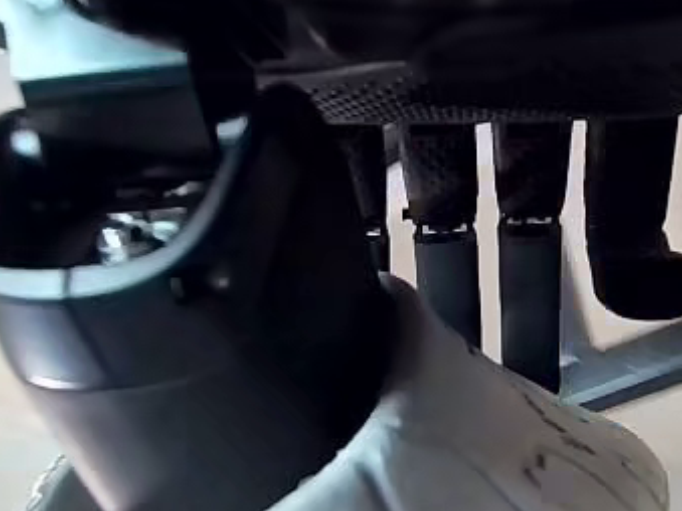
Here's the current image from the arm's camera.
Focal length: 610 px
distance the surface at (371, 292) to the surface at (153, 469): 3.0 cm
dist the surface at (198, 477) to the surface at (429, 411): 2.5 cm
greater camera distance (the surface at (445, 407), the surface at (588, 405)): the surface at (588, 405)
